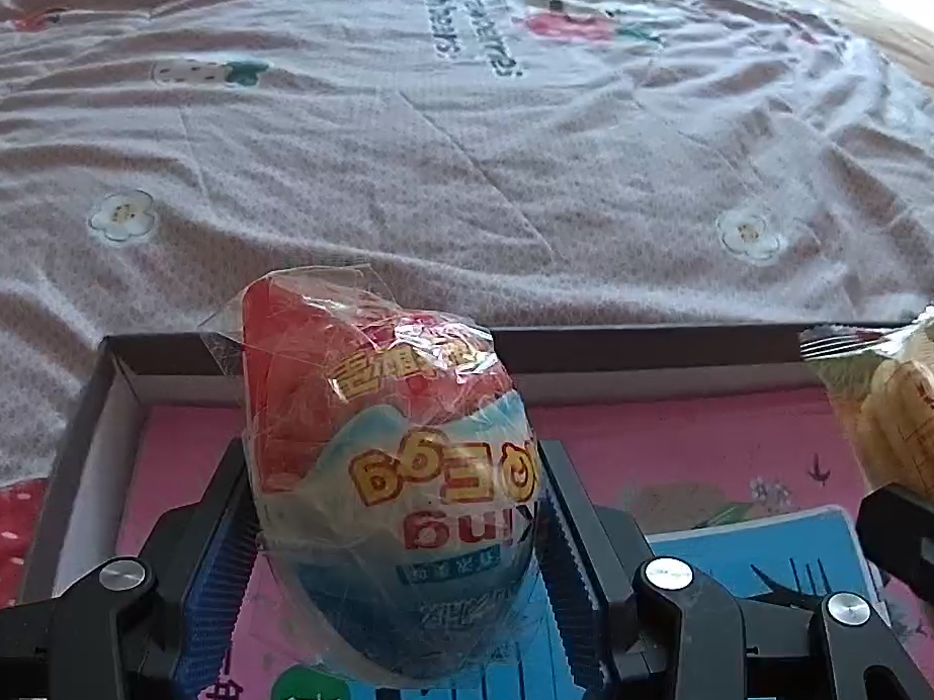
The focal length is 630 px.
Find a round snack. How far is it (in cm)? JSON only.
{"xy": [392, 445], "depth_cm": 8.9}
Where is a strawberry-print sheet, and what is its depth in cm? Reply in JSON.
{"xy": [88, 157], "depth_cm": 28.3}
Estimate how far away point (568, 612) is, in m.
0.083
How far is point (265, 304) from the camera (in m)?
0.110
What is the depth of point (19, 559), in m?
0.150
